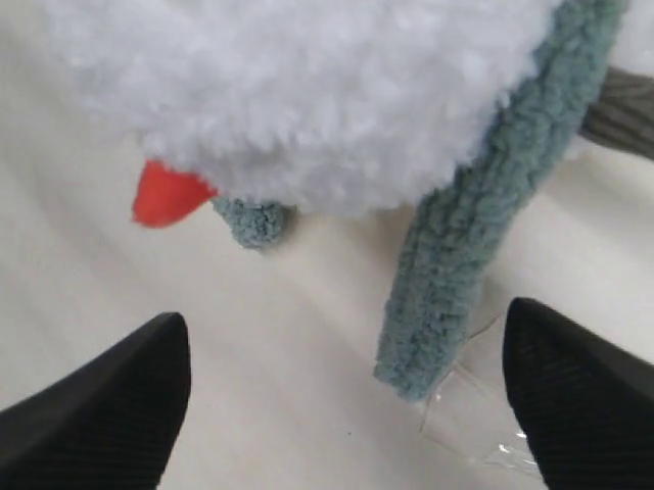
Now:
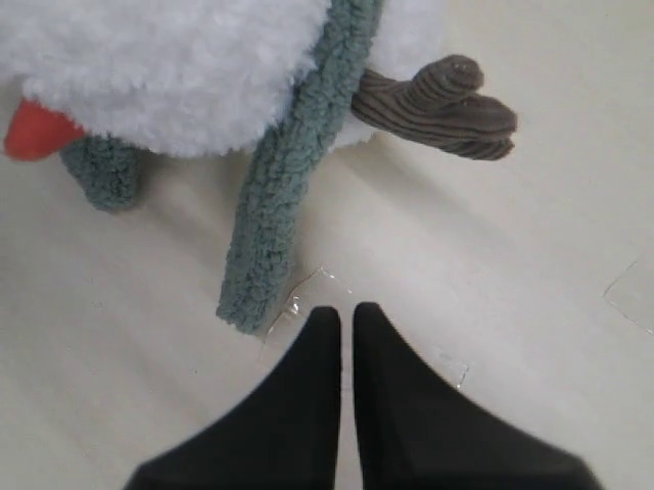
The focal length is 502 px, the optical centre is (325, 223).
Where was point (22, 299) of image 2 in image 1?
hidden
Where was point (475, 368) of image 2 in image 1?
out of view
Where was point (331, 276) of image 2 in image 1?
hidden
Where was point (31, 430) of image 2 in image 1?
[183, 478]
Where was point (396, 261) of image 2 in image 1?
[607, 315]
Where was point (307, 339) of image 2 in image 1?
on the gripper
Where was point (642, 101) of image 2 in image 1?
out of view
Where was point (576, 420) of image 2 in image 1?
out of view
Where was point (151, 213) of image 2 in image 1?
[300, 250]
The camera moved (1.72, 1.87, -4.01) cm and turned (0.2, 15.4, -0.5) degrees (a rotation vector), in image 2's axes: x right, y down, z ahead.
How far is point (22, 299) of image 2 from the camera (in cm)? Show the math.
Same point in image 1: hidden, so can't triangulate
Depth ≈ 27.3 cm
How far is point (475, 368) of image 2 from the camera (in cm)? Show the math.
Same point in image 1: out of view, so can't triangulate
Depth ≈ 26.8 cm
